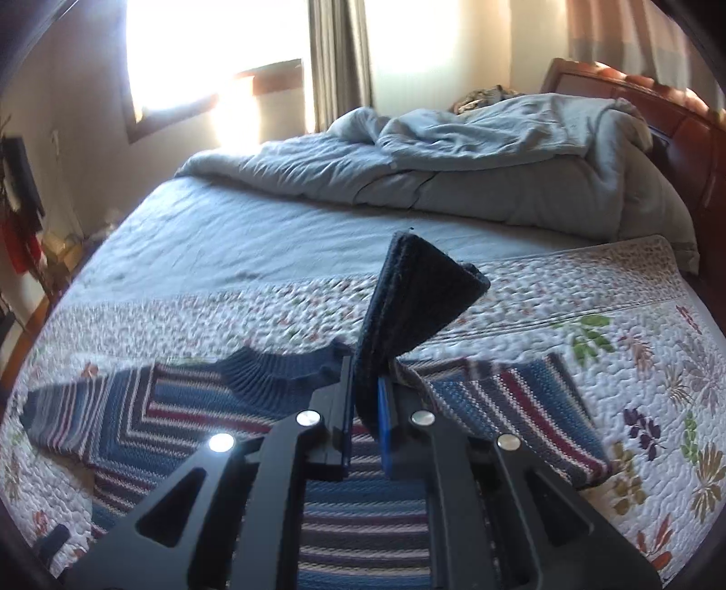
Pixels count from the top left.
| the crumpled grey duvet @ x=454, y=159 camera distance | 52.5 cm |
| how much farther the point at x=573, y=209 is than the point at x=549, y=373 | 17.2 cm |
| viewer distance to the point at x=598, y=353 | 28.5 cm |
